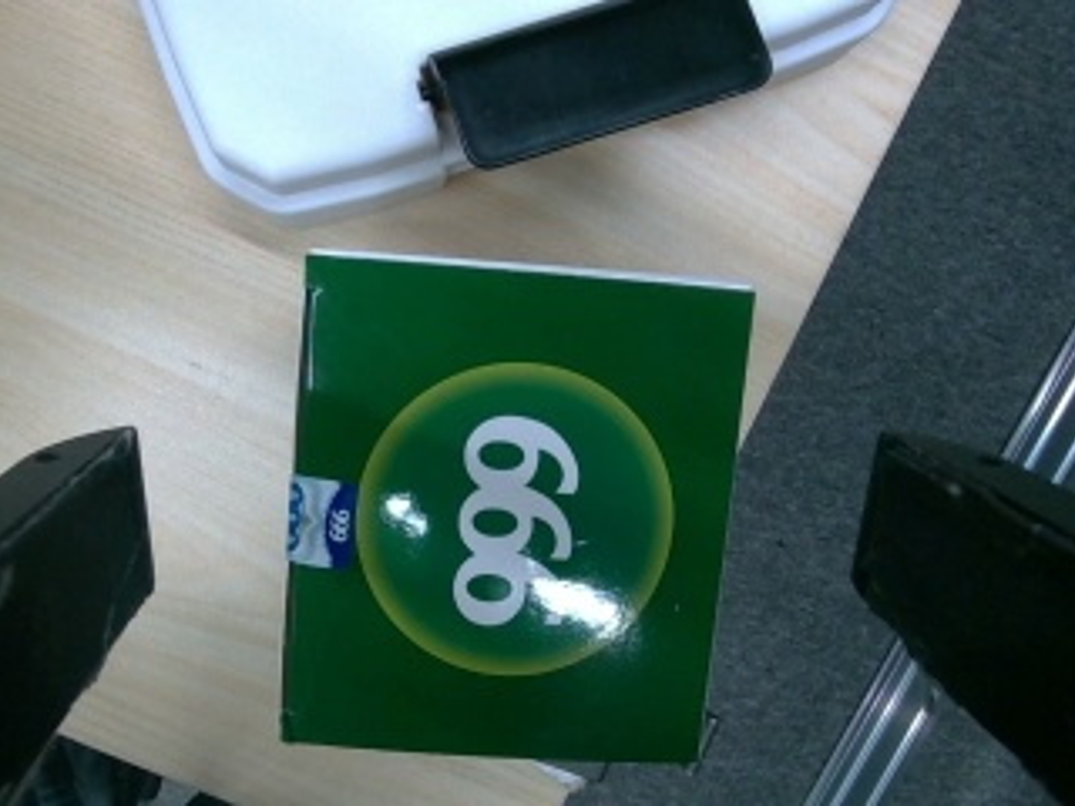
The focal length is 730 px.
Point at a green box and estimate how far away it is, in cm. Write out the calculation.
Location: (522, 391)
Edge pixels: (497, 753), (531, 267)
Span in pixels = sqrt((531 - 497)**2 + (753 - 267)**2) = 487 px
Actual span ~ 8.4 cm
Distance from the camera = focal length * actual span / span in pixels = 730 * 8.4 / 487 = 12.6 cm
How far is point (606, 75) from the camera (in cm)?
15.0
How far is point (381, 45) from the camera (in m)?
0.162
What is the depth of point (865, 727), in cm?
90.7
